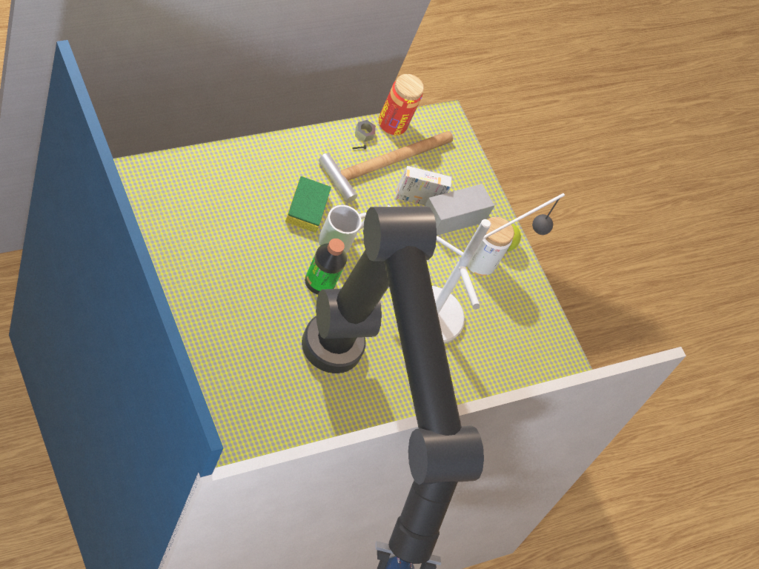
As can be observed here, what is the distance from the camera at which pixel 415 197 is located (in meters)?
3.301

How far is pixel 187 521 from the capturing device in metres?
2.679

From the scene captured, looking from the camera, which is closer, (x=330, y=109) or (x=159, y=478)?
(x=159, y=478)

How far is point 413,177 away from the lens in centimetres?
324.8

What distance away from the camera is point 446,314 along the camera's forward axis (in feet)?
10.422

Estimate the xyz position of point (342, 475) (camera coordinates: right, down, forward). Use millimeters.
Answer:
(-63, 329, 2778)

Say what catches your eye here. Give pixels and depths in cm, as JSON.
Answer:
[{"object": "sponge", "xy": [308, 204], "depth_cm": 320.5}, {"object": "ball", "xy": [542, 224], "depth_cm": 306.0}]

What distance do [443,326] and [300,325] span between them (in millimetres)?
286

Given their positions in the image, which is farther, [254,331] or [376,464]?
[254,331]

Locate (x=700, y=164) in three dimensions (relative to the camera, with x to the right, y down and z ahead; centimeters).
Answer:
(89.8, -33.5, 451.1)

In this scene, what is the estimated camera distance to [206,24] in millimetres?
3302

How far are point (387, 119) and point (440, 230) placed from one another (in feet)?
0.891

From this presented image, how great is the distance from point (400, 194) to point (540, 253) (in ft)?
3.204

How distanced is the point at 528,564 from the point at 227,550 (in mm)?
1034

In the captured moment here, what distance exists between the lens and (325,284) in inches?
122.27

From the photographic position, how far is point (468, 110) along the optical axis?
4383 mm

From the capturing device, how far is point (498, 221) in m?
3.192

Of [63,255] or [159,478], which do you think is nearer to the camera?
[159,478]
